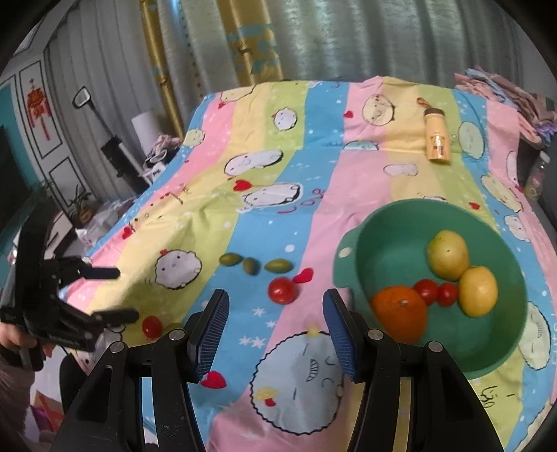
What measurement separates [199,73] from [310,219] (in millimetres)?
1113

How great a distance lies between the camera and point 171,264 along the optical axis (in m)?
0.31

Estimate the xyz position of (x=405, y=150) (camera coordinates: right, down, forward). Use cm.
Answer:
(35.1, -23.9, 47.4)

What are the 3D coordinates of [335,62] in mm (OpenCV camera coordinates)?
(267, -802, 705)

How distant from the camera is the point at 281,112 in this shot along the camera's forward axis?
1.877 ft

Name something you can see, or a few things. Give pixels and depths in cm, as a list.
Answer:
- striped cartoon cloth (313, 194): 37.5 cm
- bowl (366, 243): 21.0 cm
- tomato (282, 290): 23.0 cm
- bottle (436, 138): 37.1 cm

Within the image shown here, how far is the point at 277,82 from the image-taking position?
0.57 metres

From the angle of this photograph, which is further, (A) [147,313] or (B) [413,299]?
(A) [147,313]

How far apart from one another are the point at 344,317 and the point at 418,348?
37mm

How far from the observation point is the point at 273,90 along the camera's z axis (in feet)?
1.85

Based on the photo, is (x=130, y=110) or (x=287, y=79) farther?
(x=130, y=110)

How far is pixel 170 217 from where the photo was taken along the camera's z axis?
393 mm

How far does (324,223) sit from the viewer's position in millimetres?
296

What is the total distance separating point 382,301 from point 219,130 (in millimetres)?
702

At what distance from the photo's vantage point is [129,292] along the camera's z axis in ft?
0.85

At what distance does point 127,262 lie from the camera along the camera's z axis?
0.34m

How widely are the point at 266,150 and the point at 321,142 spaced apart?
0.17m

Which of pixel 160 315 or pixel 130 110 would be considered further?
pixel 130 110
